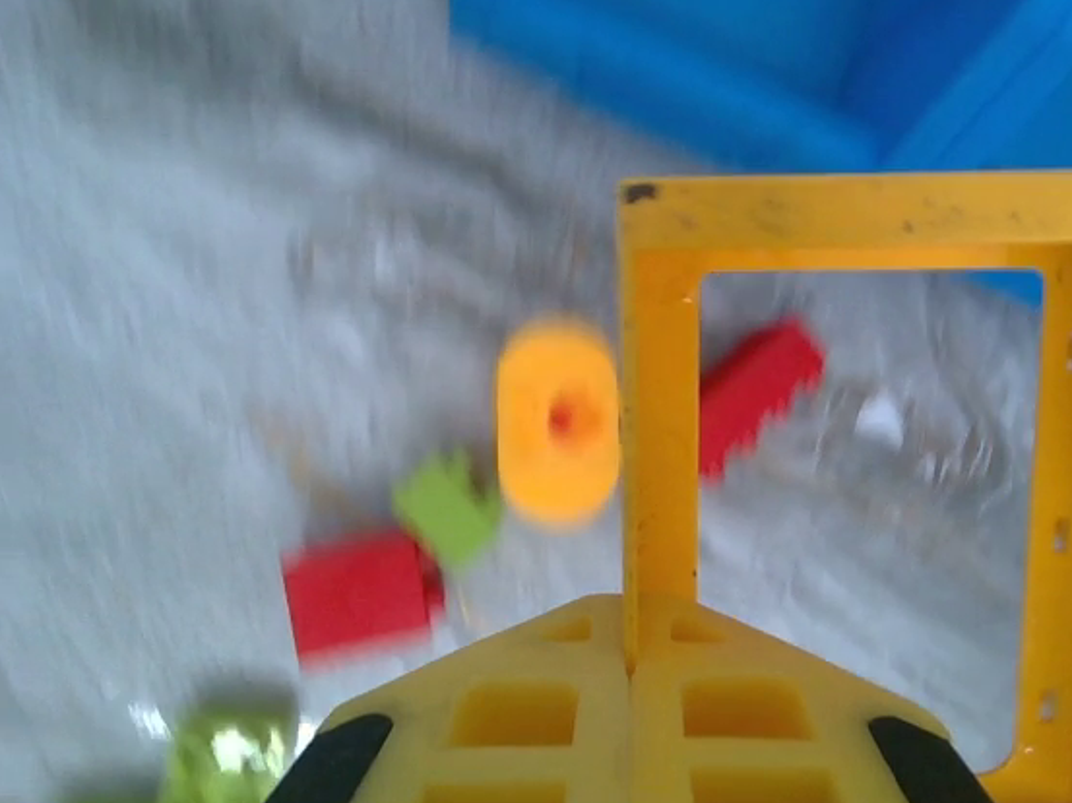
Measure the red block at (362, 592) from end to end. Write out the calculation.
Actual size: about 4.3 cm
Opposite edges: (290, 609), (439, 575)
Size in the image = sqrt((439 - 290)^2 + (609 - 575)^2) = 153 px
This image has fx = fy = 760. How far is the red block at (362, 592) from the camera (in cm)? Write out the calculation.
Depth = focal length * actual size / size in the image = 760 * 4.3 / 153 = 21.4 cm
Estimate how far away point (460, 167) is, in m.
0.27
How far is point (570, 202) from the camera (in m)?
0.28
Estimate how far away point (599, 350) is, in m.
0.24
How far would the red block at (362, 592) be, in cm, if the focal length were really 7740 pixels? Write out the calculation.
Depth = focal length * actual size / size in the image = 7740 * 4.3 / 153 = 217.5 cm
